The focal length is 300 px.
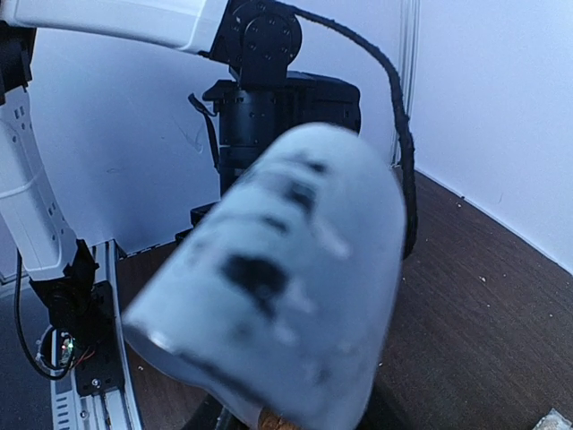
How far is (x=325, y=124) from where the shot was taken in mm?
260

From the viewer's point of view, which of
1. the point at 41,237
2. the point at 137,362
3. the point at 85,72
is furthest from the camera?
the point at 85,72

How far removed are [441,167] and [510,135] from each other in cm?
20.7

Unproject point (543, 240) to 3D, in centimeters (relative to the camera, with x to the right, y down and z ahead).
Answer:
(50.8, 5.6, 46.4)

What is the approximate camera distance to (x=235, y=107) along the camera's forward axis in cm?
23.7

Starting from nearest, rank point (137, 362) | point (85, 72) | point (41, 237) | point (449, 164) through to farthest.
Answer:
1. point (41, 237)
2. point (137, 362)
3. point (85, 72)
4. point (449, 164)

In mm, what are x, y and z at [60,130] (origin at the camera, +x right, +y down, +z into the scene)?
(-382, -136, 389)

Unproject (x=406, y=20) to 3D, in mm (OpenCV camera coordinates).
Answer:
(269, -451, 579)

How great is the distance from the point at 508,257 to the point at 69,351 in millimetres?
746

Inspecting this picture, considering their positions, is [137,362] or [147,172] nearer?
[137,362]

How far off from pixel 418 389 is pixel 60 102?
653 millimetres

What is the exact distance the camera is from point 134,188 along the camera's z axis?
0.51m

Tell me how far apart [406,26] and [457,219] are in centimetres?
45.6

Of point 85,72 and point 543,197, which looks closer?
point 85,72

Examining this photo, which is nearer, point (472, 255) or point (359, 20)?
point (472, 255)

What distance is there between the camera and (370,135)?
0.71 meters

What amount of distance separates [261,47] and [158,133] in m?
0.36

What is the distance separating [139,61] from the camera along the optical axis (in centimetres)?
40.3

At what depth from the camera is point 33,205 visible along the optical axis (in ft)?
0.70

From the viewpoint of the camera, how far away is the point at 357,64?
0.60 m

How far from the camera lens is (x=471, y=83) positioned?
52.2 cm

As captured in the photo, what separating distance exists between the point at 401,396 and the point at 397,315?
12.0cm

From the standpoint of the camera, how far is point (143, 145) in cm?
47.9
